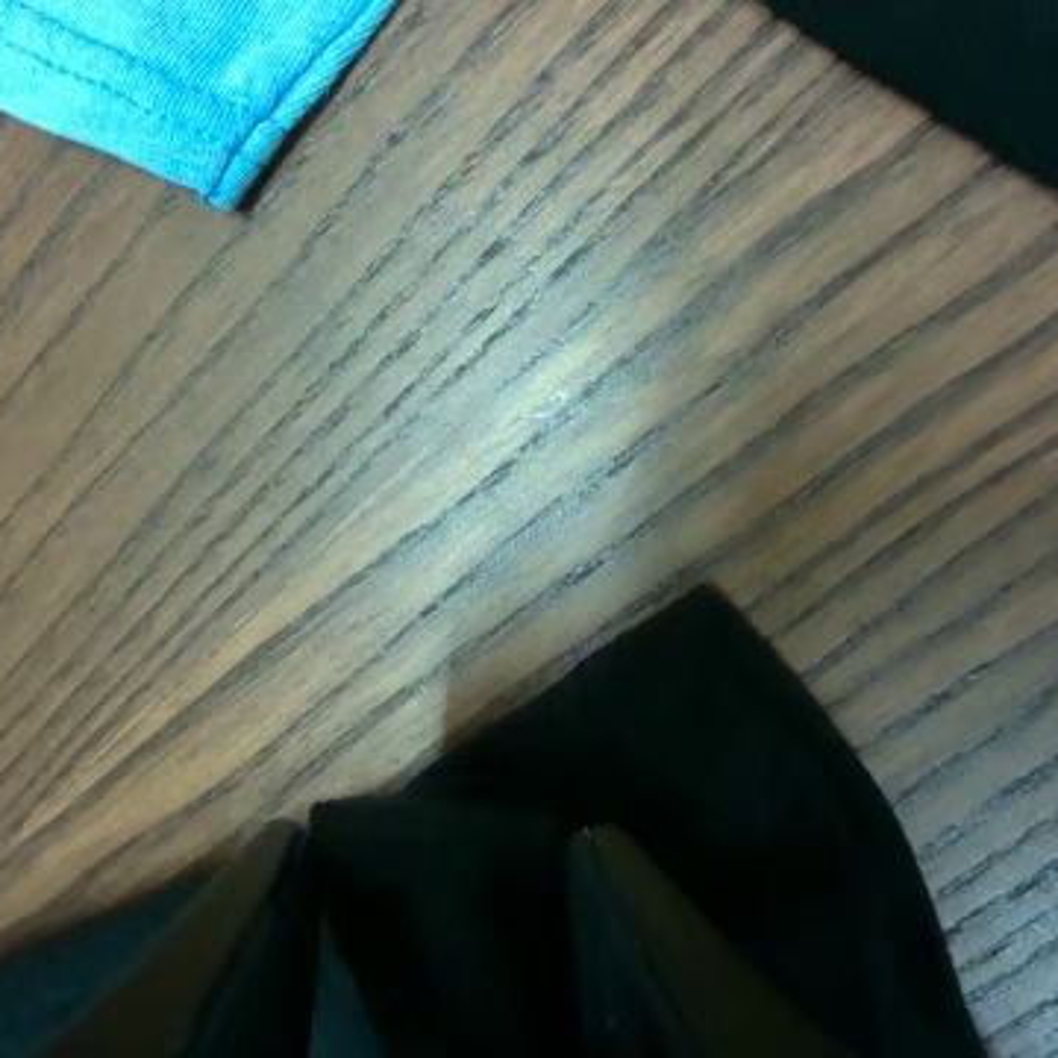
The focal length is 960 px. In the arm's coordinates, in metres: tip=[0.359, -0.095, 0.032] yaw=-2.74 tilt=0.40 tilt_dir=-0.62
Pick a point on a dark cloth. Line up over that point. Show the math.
Dark cloth: pixel (627, 886)
Going straight down, the gripper lands at: (500, 748)
Error right in the image ≈ 0.018 m
Error up in the image ≈ 0.007 m (as if seen from straight overhead; perspective puts the point's pixel below the landing spot)
Image right, in the arm's axes = (cos(yaw), sin(yaw)) = (cos(-2.74), sin(-2.74)) = (-0.920, -0.391)
Image up, in the arm's axes = (-sin(yaw), cos(yaw)) = (0.391, -0.920)
Move = error right × image right + error up × image up = 0.018 × (-0.920, -0.391) + 0.007 × (0.391, -0.920) = (-0.014, -0.013) m
Target = tip + move = (0.359, -0.095) + (-0.014, -0.013) = (0.345, -0.108) m
Length of the move = √((-0.014)² + (-0.013)²) = 0.019 m
Lined up before moving (within 0.02 m)? 0.019 < 0.02, so yes
